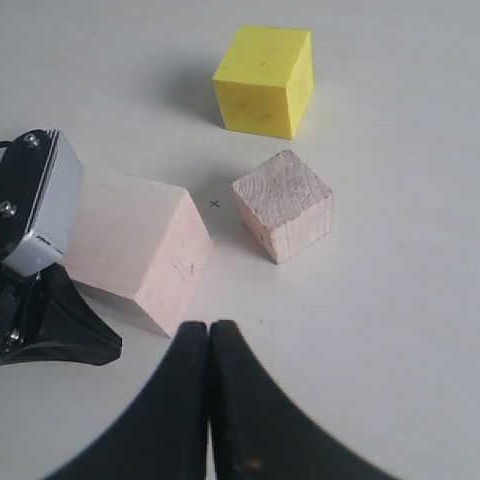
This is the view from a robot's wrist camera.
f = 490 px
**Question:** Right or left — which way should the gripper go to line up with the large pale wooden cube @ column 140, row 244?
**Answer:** left

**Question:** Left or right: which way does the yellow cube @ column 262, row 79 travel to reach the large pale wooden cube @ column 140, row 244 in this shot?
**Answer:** left

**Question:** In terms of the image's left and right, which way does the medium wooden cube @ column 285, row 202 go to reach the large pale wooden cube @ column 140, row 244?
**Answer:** left

